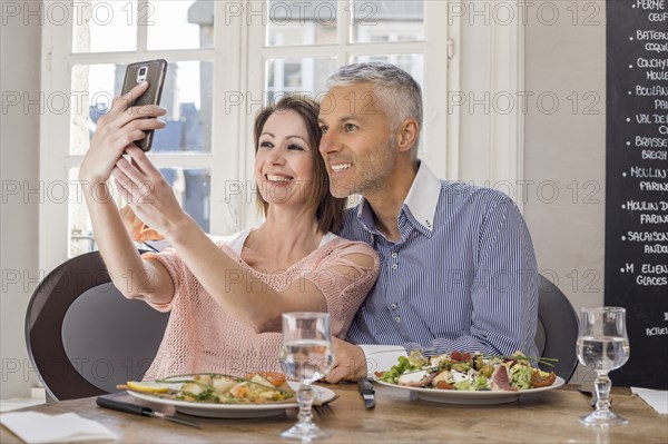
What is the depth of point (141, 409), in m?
1.280
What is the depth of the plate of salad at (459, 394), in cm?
144.8
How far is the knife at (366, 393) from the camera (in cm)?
144.8
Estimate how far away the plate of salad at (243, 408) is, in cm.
129.9
